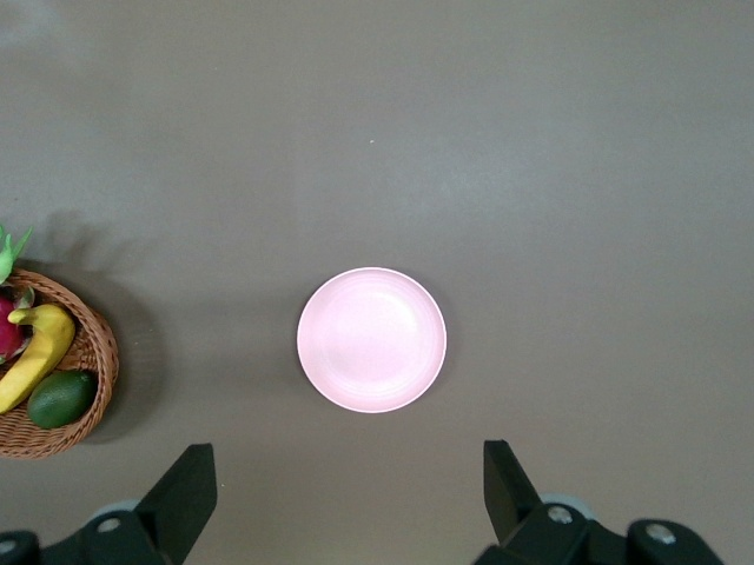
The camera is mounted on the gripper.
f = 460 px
Would taping a card over the right half of the image leave the banana mostly uncovered?
[A] no
[B] yes
Answer: [B] yes
Say someone nudges the banana straight toward the middle of the picture. Would it slide right or left?
[A] left
[B] right
Answer: [B] right
Which half of the photo would a careless crop have to discard to lose the part of the wicker basket seen at 92,352, right or left?
[A] right
[B] left
Answer: [B] left
